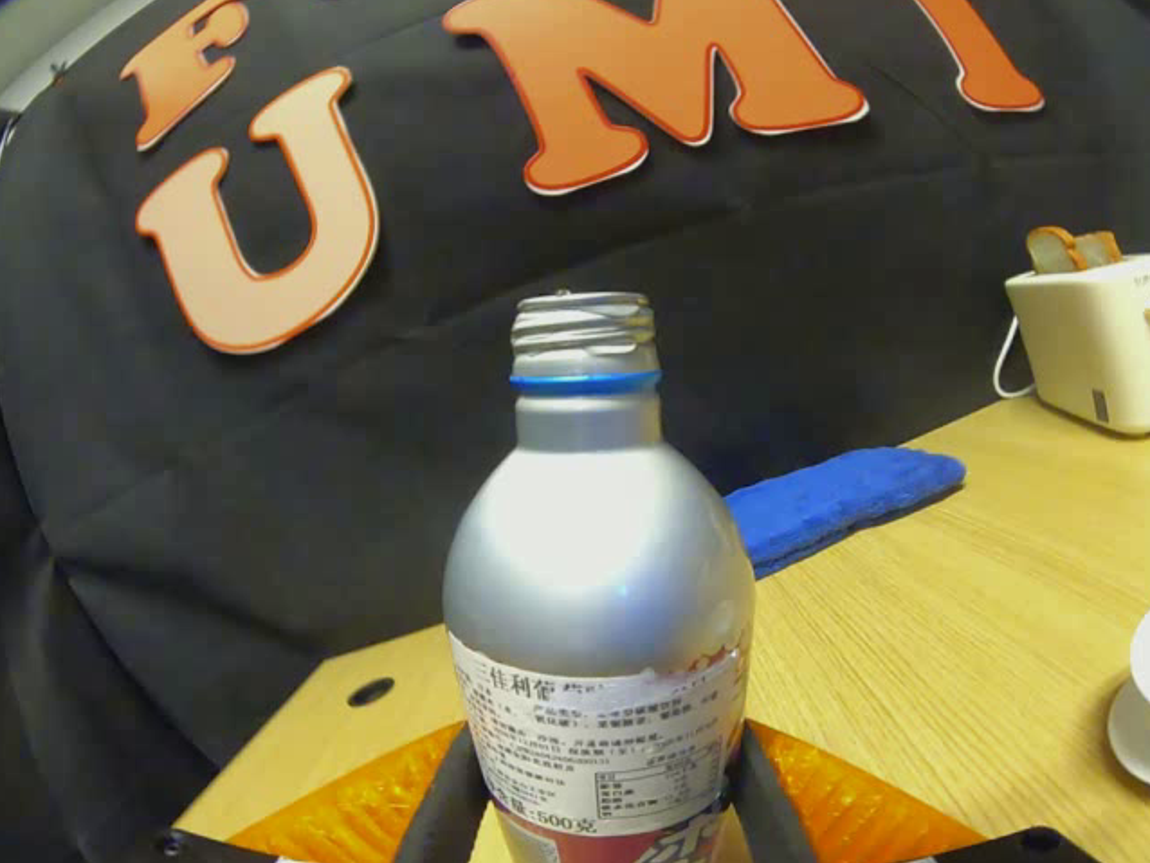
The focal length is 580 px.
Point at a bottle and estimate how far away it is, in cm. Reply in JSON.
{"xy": [601, 586], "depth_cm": 8.0}
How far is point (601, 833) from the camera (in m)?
0.09
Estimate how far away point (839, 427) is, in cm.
50.7
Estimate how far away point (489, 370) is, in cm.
47.3
